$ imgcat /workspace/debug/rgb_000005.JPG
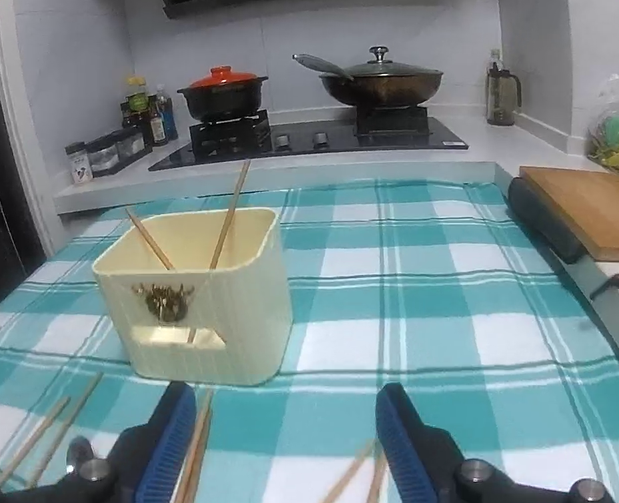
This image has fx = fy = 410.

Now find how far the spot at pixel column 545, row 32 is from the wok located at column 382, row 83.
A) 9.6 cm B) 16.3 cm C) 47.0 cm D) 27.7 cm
C) 47.0 cm
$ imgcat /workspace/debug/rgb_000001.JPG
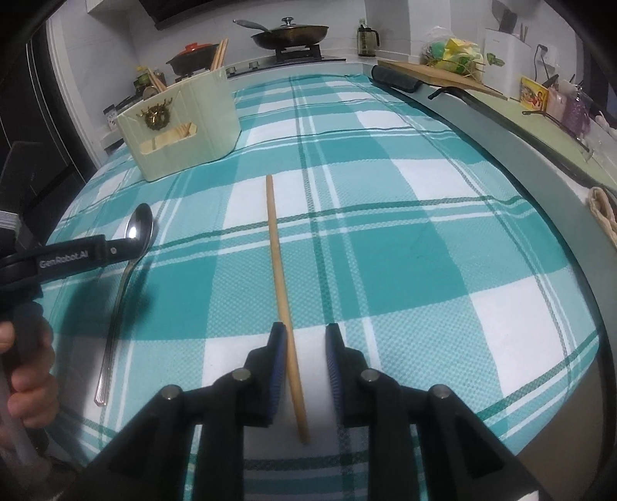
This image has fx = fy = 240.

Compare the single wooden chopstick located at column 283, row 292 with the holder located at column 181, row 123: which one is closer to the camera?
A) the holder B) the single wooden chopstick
B) the single wooden chopstick
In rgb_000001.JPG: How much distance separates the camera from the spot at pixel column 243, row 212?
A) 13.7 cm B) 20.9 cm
B) 20.9 cm
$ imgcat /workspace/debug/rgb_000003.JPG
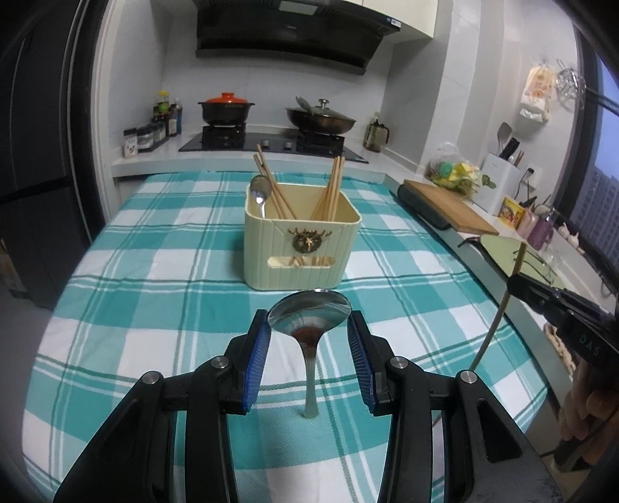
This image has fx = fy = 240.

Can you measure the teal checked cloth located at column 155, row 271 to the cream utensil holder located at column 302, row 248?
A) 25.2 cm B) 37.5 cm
A) 25.2 cm
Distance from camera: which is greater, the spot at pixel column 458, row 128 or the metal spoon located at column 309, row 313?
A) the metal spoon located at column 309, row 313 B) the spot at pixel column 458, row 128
B) the spot at pixel column 458, row 128
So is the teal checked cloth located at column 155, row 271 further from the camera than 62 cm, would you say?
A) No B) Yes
A) No
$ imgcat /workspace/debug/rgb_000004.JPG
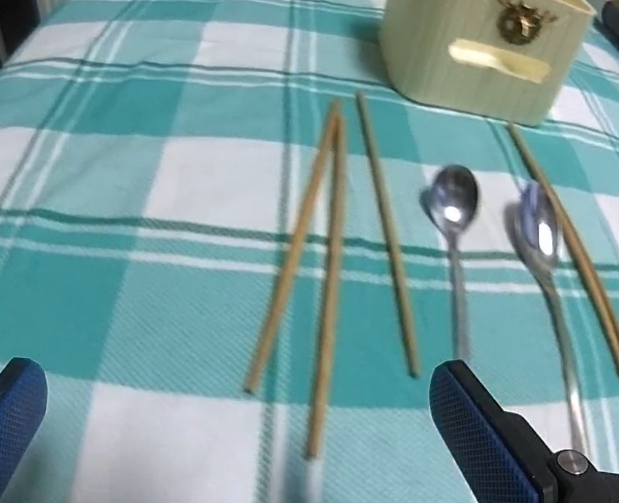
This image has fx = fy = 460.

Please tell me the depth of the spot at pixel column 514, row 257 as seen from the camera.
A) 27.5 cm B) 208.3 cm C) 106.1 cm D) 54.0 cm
A) 27.5 cm
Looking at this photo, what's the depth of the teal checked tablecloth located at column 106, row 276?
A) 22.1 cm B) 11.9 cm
A) 22.1 cm
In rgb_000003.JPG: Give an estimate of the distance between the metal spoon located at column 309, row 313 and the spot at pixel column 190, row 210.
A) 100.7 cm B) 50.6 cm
B) 50.6 cm
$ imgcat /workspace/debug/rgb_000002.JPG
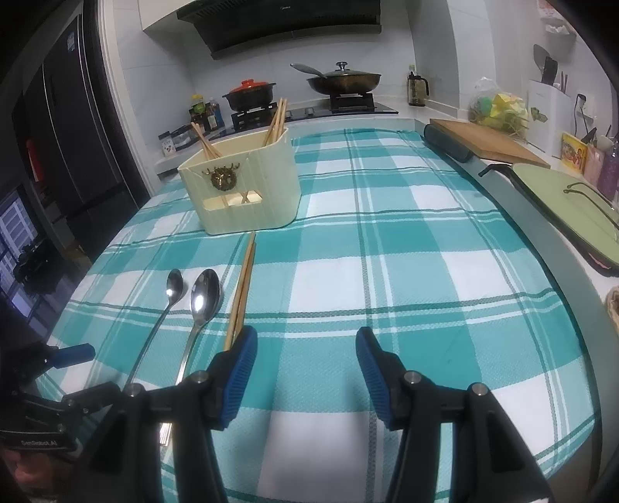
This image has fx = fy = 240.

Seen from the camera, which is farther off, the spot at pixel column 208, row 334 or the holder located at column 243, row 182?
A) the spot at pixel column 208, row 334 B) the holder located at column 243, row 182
B) the holder located at column 243, row 182
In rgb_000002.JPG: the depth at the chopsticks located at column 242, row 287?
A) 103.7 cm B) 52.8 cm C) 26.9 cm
C) 26.9 cm
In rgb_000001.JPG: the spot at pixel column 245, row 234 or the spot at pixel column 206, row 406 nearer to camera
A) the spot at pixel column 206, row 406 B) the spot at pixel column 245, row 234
A) the spot at pixel column 206, row 406
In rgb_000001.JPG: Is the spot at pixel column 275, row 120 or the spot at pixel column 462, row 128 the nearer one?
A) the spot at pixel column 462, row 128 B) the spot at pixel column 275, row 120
A) the spot at pixel column 462, row 128
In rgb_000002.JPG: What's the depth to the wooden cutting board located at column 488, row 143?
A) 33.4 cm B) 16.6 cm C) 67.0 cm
A) 33.4 cm
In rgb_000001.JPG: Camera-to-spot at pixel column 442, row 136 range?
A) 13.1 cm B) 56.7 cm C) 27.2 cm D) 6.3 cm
C) 27.2 cm
